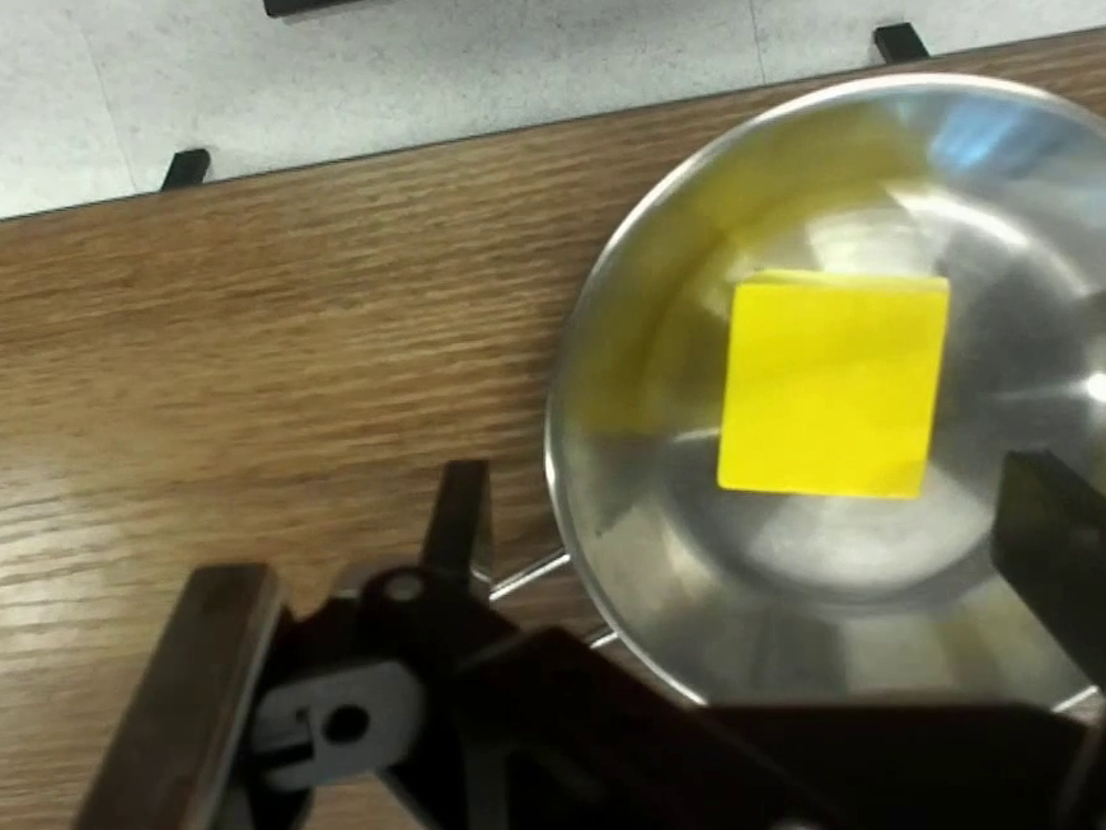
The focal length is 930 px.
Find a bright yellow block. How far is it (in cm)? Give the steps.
Position in the image: (832, 333)
Edges: (825, 493), (840, 276)
Size in pixels = √((840 − 825)² + (493 − 276)²) = 218 px
Physical size ≈ 4.2 cm
Depth = focal length × physical size / size in pixels = 930 × 4.2 / 218 = 17.9 cm
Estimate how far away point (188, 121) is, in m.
0.885
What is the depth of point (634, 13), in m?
0.855
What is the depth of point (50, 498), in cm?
22.0
